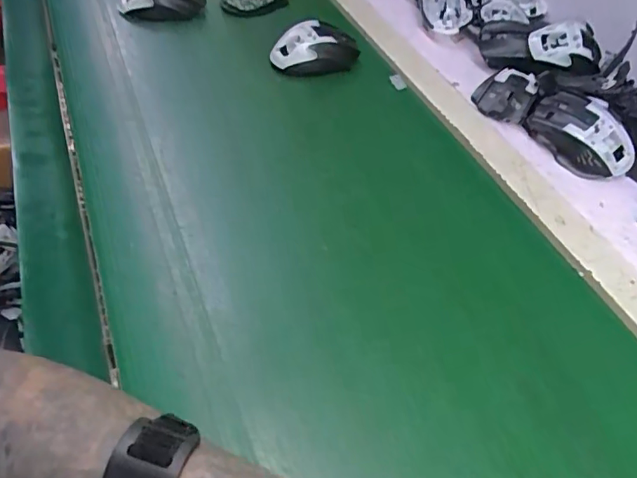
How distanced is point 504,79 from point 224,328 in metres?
0.470

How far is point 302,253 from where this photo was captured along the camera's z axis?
46.3 centimetres

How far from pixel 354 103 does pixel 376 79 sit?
0.088 m

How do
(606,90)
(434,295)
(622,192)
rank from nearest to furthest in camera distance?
(434,295), (622,192), (606,90)

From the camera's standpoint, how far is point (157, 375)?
372 millimetres

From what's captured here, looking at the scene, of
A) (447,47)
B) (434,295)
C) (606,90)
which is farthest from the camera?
(447,47)

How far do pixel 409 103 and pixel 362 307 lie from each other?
0.996 feet

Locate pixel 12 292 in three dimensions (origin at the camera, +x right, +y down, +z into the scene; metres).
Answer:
(-0.374, 0.066, 0.621)

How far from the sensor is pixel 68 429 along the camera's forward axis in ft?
0.851

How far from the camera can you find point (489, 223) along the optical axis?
0.500 m

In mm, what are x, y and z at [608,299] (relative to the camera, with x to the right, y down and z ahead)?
(257, 54, 452)

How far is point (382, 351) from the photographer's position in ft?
1.369

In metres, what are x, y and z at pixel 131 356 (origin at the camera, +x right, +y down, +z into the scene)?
(-0.141, 0.089, 0.384)

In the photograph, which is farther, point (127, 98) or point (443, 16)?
point (443, 16)

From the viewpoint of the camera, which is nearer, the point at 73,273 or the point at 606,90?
the point at 73,273

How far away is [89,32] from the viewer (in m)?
0.705

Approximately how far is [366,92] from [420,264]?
0.252 m

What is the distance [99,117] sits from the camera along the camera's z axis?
0.557 metres

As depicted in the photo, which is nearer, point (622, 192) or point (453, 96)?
point (622, 192)

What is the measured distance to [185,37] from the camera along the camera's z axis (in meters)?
0.700

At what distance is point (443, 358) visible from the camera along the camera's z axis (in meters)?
0.410

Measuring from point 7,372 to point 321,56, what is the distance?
0.511 m

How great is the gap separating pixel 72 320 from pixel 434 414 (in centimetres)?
28.8
